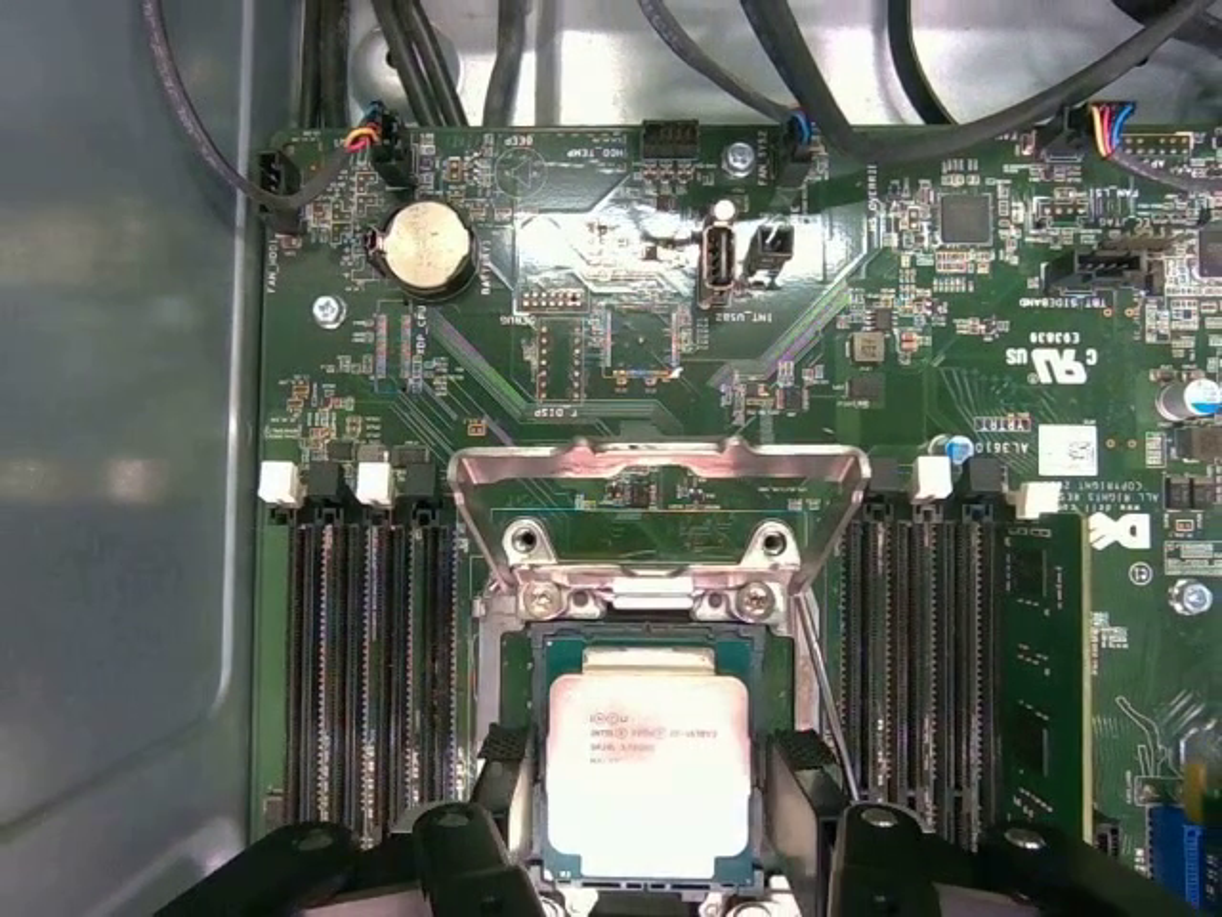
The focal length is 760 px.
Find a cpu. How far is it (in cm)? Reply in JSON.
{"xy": [650, 772], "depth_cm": 16.3}
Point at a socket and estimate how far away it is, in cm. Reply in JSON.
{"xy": [659, 499], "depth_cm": 17.3}
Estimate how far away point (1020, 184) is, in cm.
17.4
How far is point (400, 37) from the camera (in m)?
0.188
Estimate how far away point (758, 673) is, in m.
0.166
